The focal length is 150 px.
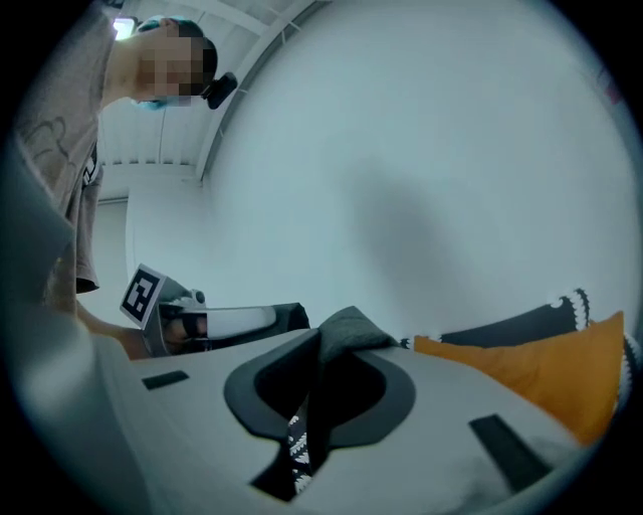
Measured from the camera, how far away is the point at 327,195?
0.59 m

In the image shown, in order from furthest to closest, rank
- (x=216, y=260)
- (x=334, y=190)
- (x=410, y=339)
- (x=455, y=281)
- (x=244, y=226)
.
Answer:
1. (x=216, y=260)
2. (x=244, y=226)
3. (x=334, y=190)
4. (x=410, y=339)
5. (x=455, y=281)

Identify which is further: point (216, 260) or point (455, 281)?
point (216, 260)

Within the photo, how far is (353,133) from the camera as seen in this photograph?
0.48 meters

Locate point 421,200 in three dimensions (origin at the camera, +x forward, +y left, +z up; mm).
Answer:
(387, -291, 163)

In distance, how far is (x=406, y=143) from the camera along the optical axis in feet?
1.24

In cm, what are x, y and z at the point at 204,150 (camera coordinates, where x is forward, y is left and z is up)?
(129.4, 138.1, 123.5)

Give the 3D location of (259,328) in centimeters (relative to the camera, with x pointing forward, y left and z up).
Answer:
(13.9, 6.4, -7.3)

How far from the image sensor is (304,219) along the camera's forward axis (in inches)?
26.78

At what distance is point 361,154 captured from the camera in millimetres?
477

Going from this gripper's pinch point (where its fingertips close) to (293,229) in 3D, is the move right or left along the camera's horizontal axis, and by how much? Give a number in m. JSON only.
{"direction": "left", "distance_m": 0.134}

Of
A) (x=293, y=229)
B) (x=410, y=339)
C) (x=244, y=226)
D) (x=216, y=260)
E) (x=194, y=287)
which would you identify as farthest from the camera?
(x=216, y=260)

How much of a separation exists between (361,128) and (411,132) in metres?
0.19

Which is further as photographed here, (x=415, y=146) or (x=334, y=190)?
(x=334, y=190)

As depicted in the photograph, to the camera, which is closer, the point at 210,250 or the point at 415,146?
the point at 415,146

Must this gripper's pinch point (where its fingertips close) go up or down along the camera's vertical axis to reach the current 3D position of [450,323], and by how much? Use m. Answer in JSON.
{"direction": "down", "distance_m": 0.153}

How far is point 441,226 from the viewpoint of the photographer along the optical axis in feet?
1.19

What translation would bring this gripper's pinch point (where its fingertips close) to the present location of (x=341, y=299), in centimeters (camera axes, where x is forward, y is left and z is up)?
(50.6, -8.3, -12.6)

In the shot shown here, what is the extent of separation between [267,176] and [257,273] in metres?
0.63

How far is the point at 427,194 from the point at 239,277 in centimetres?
135.4

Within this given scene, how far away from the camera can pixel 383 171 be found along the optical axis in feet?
1.45

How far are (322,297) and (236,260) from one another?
2.995ft

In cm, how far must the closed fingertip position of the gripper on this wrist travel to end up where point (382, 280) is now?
44.4

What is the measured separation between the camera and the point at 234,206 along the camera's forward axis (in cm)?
113.2

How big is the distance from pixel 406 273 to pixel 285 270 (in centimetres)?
59.1

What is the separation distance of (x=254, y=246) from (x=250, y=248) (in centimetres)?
6.1

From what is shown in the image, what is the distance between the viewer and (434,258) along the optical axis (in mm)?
386
